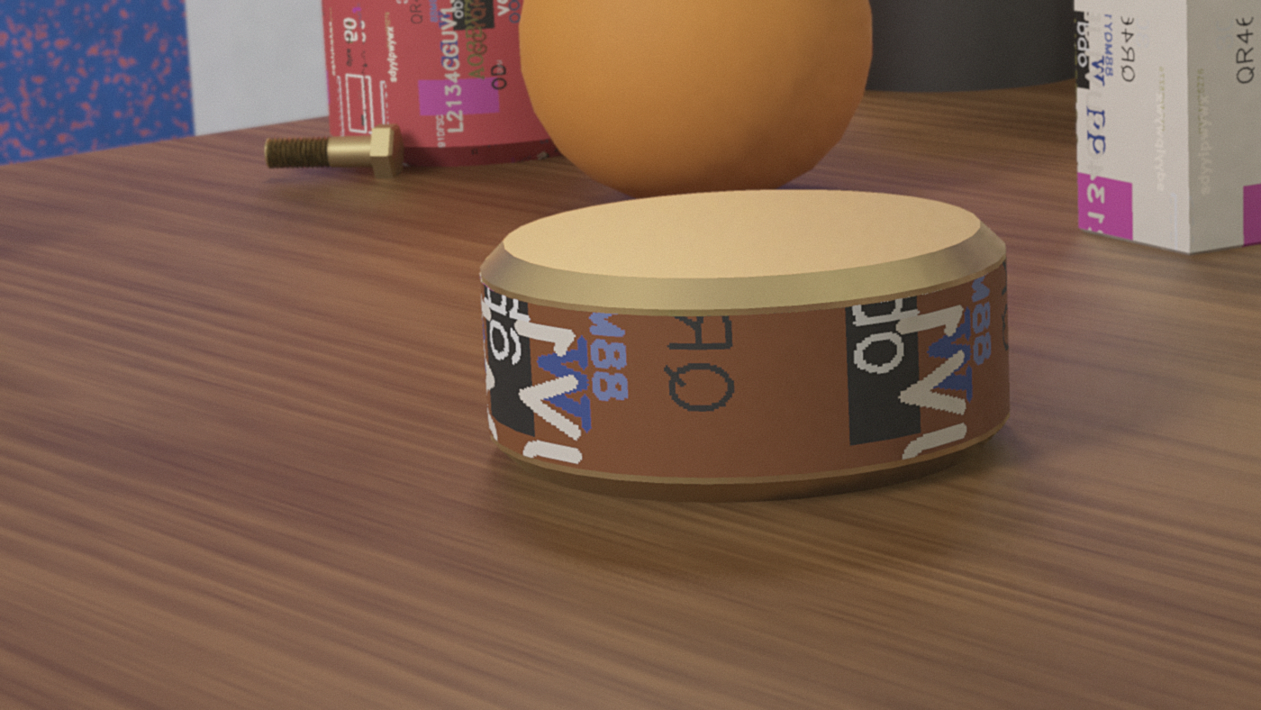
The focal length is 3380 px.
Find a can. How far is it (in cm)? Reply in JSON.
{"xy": [746, 344], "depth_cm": 50.6}
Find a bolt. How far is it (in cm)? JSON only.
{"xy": [341, 151], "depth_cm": 83.4}
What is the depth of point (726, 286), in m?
0.51
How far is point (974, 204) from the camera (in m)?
0.76
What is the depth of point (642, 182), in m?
0.76
